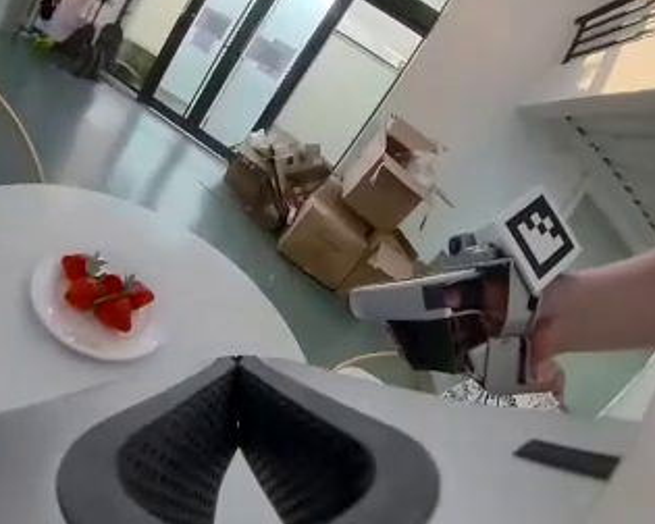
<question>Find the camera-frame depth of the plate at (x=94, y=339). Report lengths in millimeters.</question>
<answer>238 mm</answer>
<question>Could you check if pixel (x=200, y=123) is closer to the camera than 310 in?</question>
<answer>yep</answer>
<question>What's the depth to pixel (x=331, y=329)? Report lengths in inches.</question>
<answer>87 in</answer>
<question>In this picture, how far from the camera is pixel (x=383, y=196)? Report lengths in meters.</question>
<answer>2.41 m</answer>
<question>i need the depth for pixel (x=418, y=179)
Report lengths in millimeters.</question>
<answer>2381 mm</answer>
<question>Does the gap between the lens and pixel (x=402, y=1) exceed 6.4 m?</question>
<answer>nope</answer>
